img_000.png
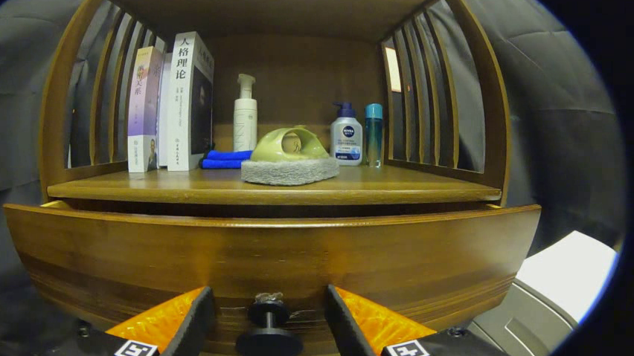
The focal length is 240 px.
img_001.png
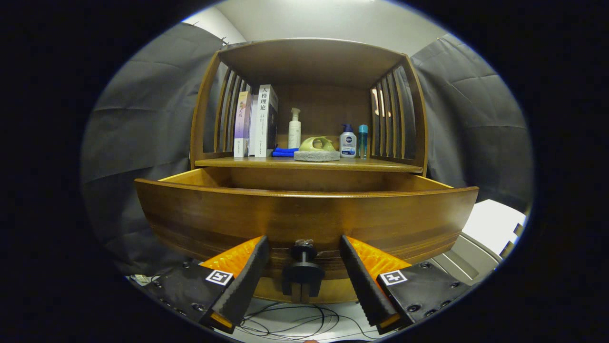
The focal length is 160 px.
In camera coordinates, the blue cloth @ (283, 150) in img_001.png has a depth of 462 mm.
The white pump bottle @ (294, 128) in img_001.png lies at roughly 505 mm from the camera.
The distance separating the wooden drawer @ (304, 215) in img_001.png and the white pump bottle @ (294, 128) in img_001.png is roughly 436 mm.
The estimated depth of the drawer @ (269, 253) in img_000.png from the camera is 133 mm.
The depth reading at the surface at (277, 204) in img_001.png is 134 mm.
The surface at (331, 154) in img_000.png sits 460 mm from the camera.
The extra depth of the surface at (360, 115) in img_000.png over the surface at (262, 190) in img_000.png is 353 mm.
